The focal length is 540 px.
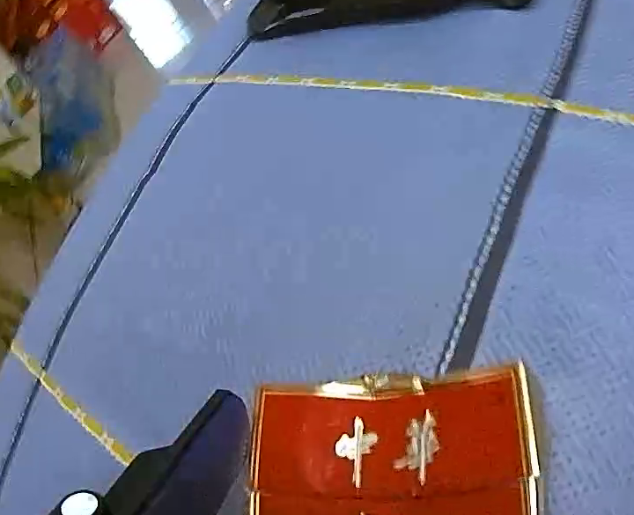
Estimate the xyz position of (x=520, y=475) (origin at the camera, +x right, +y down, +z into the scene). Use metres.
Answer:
(0.040, 0.046, 0.099)

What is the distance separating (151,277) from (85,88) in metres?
1.190

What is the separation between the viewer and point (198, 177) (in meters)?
0.226

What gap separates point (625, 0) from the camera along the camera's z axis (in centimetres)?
17.2

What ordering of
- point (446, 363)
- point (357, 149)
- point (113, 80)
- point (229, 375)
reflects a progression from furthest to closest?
point (113, 80)
point (357, 149)
point (229, 375)
point (446, 363)

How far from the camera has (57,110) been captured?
1.084m

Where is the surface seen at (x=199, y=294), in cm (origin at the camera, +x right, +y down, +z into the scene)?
(-4.2, 1.3, 19.0)

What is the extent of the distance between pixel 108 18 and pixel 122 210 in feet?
5.792

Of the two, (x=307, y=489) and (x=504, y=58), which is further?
(x=504, y=58)

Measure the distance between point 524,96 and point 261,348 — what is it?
120 millimetres

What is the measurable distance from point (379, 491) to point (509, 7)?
0.620 ft

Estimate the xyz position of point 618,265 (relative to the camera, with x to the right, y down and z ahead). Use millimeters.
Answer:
(78, 2, 125)

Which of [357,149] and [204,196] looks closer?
[357,149]

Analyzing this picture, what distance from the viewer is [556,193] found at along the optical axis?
145 mm

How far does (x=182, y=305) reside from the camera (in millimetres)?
192

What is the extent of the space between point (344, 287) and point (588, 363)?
7.4 cm

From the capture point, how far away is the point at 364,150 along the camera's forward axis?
0.188m

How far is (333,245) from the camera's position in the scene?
0.566ft

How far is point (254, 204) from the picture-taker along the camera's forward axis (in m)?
0.200

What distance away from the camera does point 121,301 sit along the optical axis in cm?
21.0

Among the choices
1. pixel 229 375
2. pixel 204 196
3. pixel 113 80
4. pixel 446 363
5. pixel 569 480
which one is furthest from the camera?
pixel 113 80

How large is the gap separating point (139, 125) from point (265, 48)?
8.0 centimetres

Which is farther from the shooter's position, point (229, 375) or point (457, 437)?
point (229, 375)
